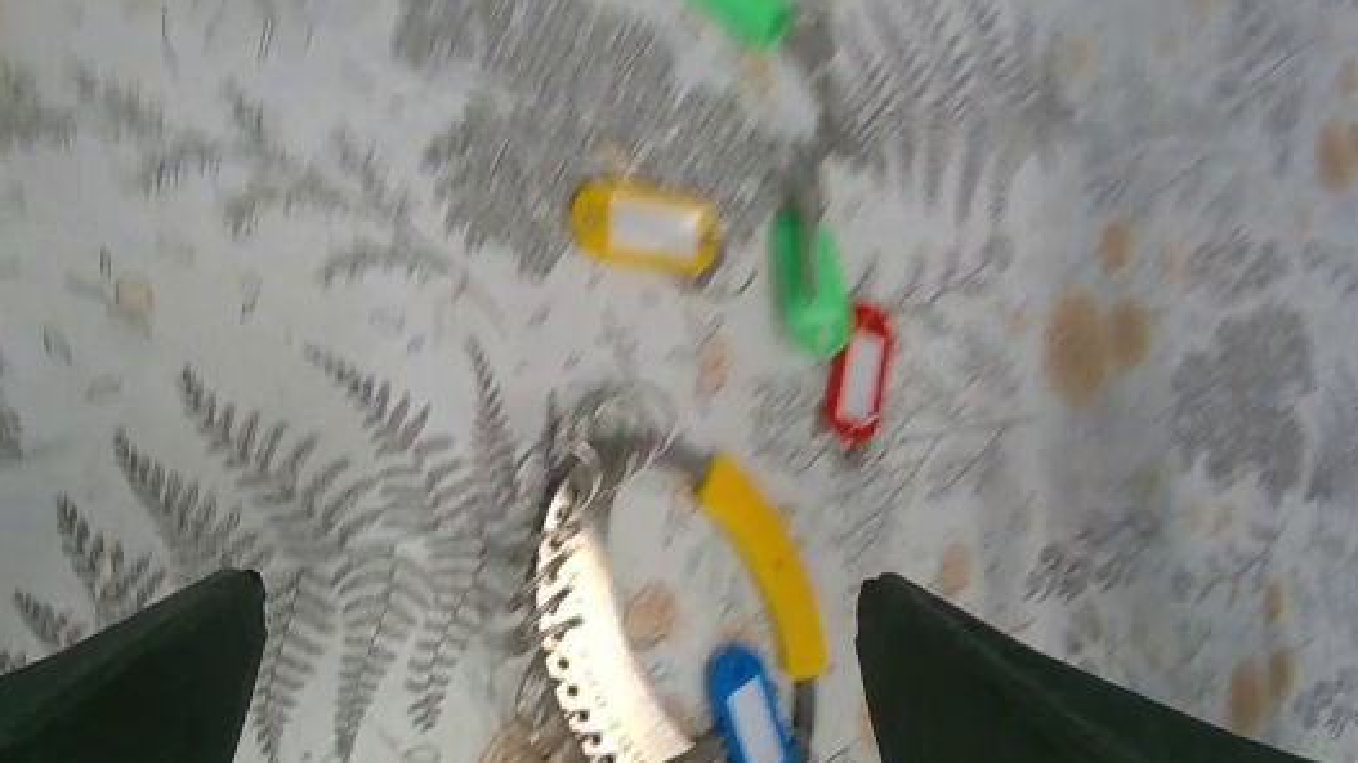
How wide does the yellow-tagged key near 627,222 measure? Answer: about 23 millimetres
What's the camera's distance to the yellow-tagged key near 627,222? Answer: about 280 millimetres
